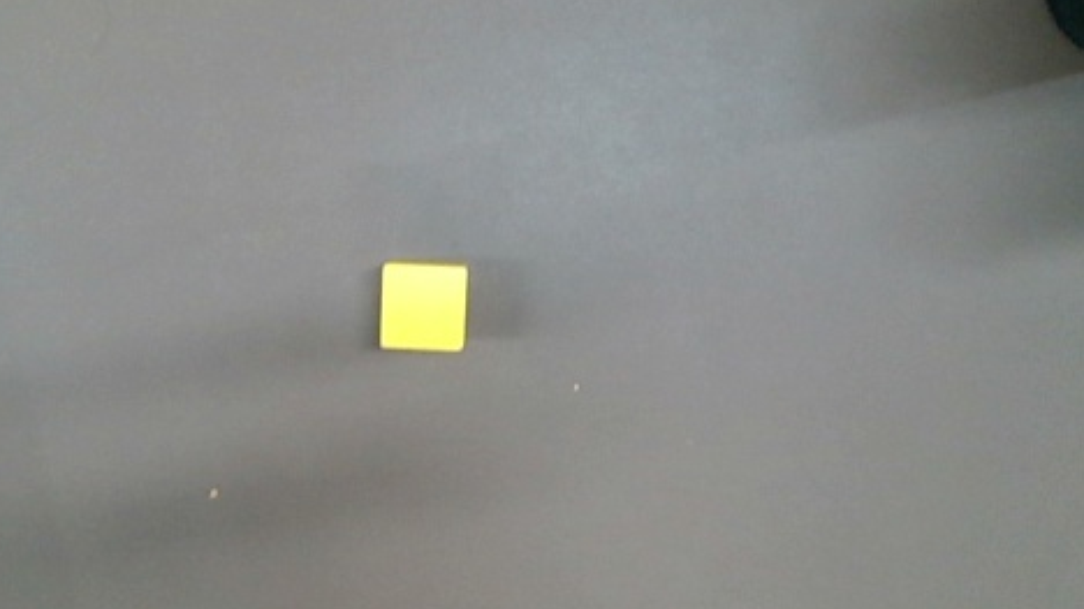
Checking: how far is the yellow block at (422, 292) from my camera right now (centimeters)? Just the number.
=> 52.4
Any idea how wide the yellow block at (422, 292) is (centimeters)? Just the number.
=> 4.9
